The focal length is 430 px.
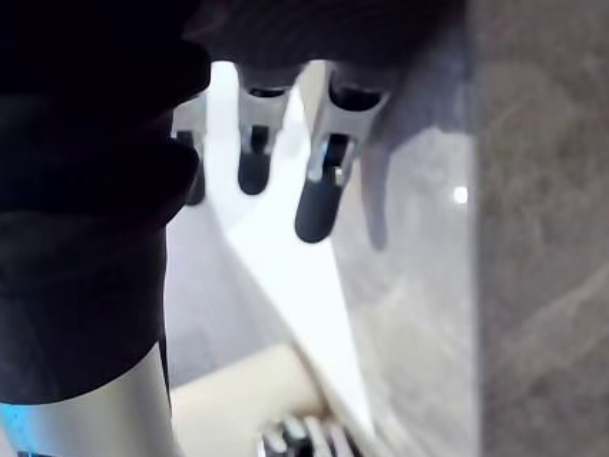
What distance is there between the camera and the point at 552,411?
0.20 meters

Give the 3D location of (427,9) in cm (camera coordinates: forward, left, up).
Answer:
(9.7, -2.5, 4.6)

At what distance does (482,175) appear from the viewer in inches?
4.88

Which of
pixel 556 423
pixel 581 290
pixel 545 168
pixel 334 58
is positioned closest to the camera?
pixel 334 58

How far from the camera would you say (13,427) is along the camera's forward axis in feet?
0.21

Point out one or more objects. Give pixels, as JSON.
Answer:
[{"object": "cup", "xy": [247, 407]}]

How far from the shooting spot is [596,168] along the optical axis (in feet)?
0.46

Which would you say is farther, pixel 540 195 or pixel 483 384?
pixel 483 384

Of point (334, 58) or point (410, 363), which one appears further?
point (410, 363)

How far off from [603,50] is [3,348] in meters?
0.15

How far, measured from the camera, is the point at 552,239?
0.15 meters

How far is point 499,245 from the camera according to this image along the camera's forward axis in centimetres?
13.9

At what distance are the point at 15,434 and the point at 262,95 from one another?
11.2 centimetres

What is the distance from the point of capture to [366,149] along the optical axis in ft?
0.56

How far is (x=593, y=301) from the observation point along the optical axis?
0.17m

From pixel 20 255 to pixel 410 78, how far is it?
110mm

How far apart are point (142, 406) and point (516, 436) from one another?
0.17 metres

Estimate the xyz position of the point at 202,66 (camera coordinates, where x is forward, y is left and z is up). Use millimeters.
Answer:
(59, 14, 23)
